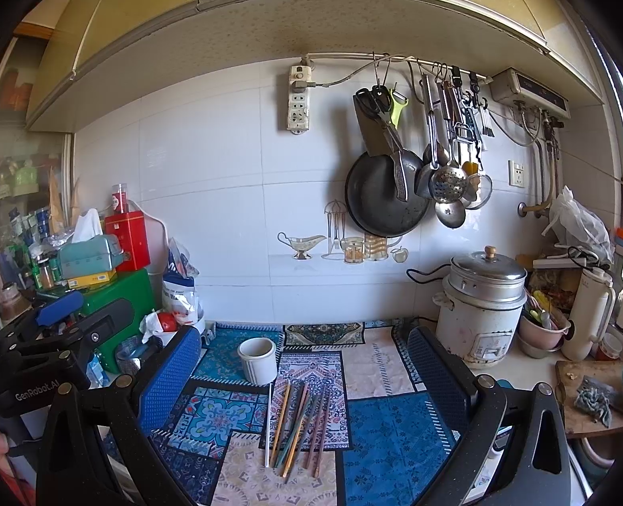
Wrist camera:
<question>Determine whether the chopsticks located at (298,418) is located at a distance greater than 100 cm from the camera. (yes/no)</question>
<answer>No</answer>
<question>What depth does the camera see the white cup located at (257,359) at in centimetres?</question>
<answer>Approximately 51.4 cm</answer>
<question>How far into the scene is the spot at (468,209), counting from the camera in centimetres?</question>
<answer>Approximately 64.6 cm</answer>
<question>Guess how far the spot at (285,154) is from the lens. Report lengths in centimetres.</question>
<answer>Approximately 63.4 cm</answer>
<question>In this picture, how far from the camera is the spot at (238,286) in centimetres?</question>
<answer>Approximately 73.6 cm</answer>
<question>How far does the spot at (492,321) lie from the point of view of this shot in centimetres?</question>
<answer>Approximately 45.2 cm</answer>
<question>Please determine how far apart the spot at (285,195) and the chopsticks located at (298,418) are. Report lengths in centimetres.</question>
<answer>Approximately 55.8 cm</answer>
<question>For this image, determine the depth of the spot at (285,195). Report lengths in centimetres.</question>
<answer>Approximately 66.3 cm</answer>
